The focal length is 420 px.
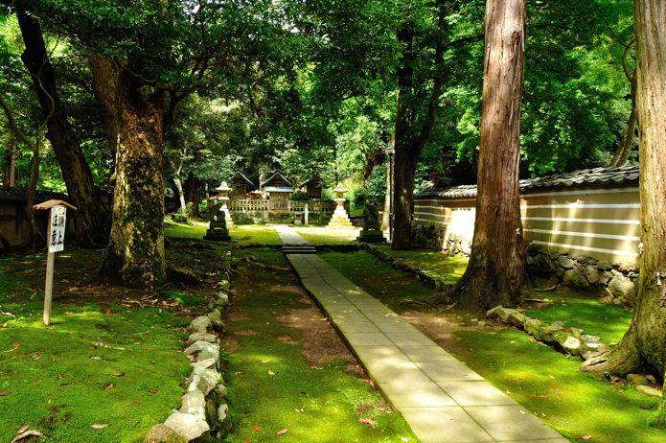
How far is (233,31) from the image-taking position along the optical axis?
21.6ft

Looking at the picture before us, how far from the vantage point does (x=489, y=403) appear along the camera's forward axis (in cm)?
456

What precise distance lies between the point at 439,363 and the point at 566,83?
13.5m

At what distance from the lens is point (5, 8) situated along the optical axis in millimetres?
6375

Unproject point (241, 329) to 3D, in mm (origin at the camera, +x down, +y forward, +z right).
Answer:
(1799, 6927, -1563)

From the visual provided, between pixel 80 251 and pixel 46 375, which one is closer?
pixel 46 375

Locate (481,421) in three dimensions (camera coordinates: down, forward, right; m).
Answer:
(1.88, 4.14, 1.37)

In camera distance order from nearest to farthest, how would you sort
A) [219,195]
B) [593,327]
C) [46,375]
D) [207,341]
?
[46,375] < [207,341] < [593,327] < [219,195]

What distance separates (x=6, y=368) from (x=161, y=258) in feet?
15.4

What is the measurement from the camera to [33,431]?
2.58 metres

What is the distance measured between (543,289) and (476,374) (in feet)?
16.1

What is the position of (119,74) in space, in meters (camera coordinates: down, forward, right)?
(-2.69, 7.35, -3.92)

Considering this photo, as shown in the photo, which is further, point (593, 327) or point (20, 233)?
point (20, 233)

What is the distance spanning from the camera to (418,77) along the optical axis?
13.6 meters

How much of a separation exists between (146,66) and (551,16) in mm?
11217

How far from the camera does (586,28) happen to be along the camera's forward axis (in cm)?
1256

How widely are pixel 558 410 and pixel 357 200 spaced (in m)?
32.1

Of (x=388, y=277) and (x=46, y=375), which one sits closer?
(x=46, y=375)

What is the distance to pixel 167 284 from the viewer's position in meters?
8.09

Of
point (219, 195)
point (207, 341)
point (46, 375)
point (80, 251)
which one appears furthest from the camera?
point (219, 195)

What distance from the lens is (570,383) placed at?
16.7 ft

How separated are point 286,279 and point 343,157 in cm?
2275

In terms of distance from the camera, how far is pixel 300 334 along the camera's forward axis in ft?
23.3
